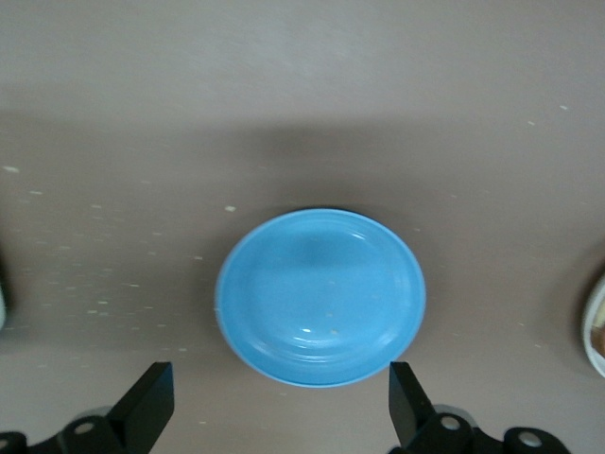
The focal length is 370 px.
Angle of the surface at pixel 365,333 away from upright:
82 degrees
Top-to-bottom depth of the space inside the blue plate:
1.9 centimeters
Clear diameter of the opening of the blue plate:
19.2 centimeters
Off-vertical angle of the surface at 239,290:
67 degrees
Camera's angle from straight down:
20 degrees
